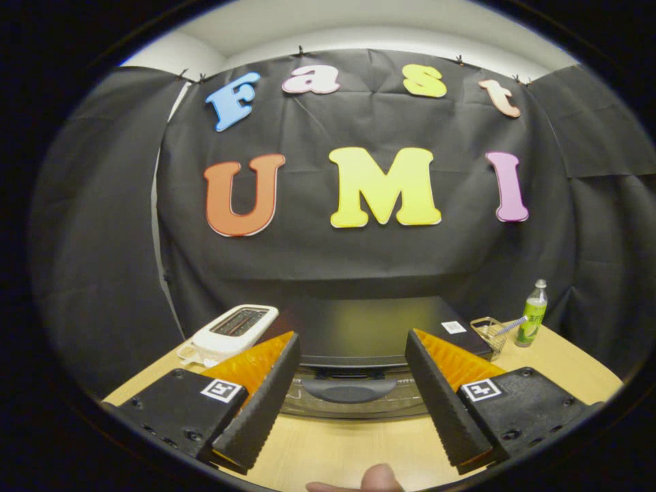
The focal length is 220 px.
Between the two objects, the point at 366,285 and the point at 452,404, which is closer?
the point at 452,404

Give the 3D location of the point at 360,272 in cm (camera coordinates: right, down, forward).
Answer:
(9.4, 9.0, 64.1)

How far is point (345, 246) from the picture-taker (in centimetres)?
65.7

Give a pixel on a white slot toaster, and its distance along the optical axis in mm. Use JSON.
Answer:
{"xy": [234, 329], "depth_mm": 373}

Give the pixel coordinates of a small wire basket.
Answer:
(491, 333)

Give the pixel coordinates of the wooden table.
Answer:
(335,448)

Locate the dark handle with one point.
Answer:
[349, 389]

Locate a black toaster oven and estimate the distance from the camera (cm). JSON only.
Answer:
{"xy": [365, 329], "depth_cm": 30.8}

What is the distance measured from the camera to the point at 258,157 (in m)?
0.706

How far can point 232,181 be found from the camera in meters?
0.708

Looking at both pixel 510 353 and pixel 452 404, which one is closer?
pixel 452 404

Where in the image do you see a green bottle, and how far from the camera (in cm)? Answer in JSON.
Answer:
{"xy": [531, 314], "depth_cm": 33.9}

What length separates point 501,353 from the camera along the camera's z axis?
36.3cm

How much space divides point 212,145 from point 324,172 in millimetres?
504

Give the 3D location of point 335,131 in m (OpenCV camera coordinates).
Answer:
(0.013, -0.462, 0.693)

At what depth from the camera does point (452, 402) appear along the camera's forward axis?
54mm

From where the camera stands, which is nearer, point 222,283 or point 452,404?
point 452,404

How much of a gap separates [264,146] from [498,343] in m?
0.972

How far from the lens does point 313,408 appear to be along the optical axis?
0.270 m

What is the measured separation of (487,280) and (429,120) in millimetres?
711

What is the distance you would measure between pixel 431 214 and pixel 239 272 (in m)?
0.644

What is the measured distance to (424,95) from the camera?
2.166 feet

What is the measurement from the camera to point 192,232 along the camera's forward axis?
70.6cm
